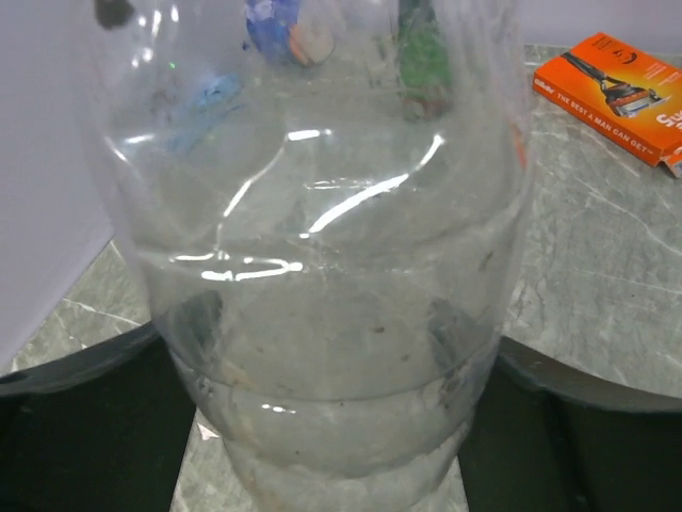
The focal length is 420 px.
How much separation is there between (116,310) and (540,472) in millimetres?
523

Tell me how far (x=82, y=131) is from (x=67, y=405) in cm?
53.6

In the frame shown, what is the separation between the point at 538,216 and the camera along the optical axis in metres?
0.42

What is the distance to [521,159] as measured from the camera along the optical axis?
458 mm

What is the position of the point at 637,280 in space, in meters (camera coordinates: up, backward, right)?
(-0.019, -0.364, 0.263)

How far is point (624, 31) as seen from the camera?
52.1 cm

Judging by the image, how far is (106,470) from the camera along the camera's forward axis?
0.08 metres

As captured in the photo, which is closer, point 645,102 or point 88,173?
point 645,102

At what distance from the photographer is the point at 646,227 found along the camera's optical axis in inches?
15.21

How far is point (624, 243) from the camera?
384 millimetres

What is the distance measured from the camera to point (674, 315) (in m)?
0.34

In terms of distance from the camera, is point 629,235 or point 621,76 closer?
point 629,235

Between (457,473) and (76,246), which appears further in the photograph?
(76,246)

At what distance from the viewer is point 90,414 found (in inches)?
2.98

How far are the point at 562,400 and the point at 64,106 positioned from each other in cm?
57.4

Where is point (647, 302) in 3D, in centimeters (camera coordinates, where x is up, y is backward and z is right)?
(-3.7, -35.3, 26.4)

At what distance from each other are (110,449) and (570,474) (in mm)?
83
